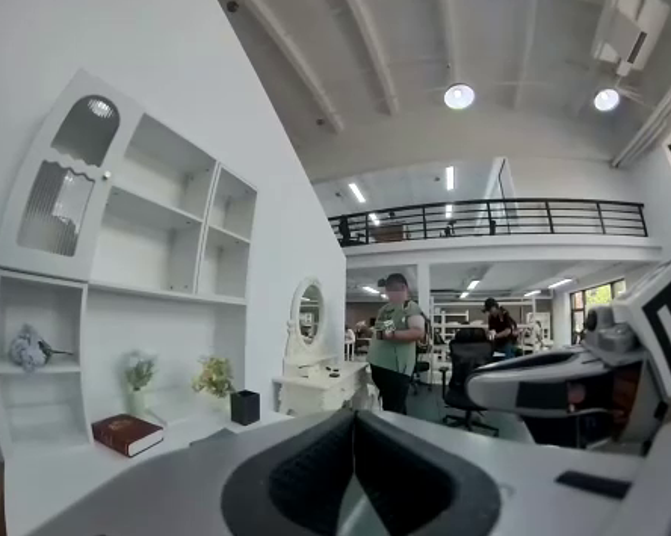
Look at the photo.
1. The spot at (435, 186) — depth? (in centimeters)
539.2cm
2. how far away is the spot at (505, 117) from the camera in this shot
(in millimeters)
4156mm
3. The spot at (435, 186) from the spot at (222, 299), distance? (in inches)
228.5in
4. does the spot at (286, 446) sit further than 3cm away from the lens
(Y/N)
Y
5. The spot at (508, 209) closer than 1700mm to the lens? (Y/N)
N
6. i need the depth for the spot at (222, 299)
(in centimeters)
98.1cm
